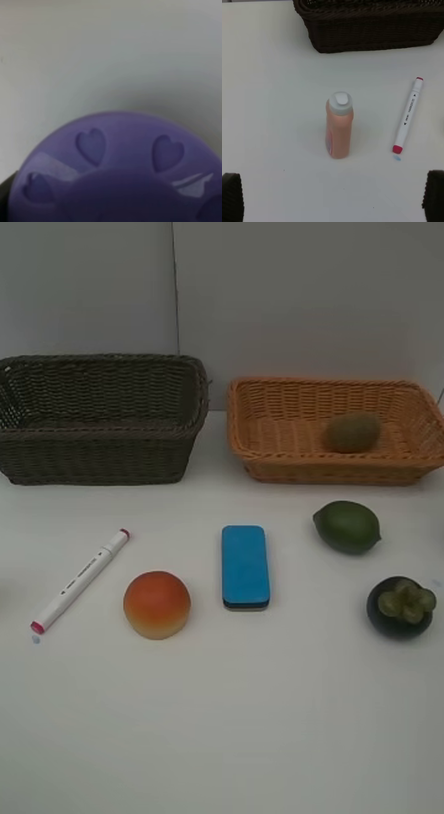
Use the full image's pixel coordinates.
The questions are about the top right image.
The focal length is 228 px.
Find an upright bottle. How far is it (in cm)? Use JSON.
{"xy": [340, 127], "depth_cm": 29.2}
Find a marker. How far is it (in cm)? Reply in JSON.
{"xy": [407, 115], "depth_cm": 39.1}
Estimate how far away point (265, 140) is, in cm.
38.0
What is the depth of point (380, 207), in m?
0.32
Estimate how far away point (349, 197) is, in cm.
32.6
